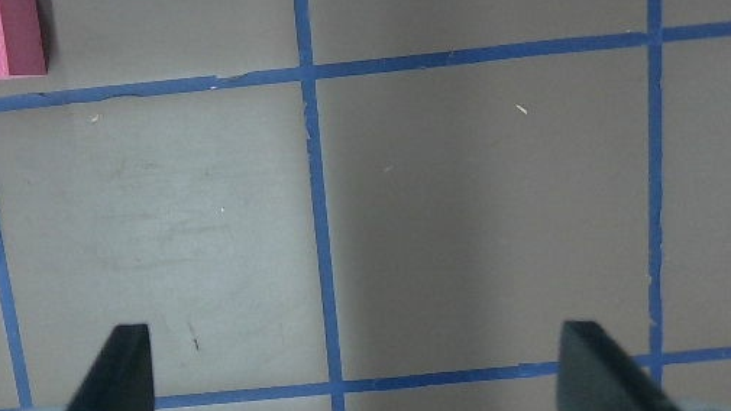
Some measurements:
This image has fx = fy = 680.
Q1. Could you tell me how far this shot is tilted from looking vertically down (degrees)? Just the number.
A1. 14

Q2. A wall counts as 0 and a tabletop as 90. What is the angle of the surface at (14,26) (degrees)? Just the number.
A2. 1

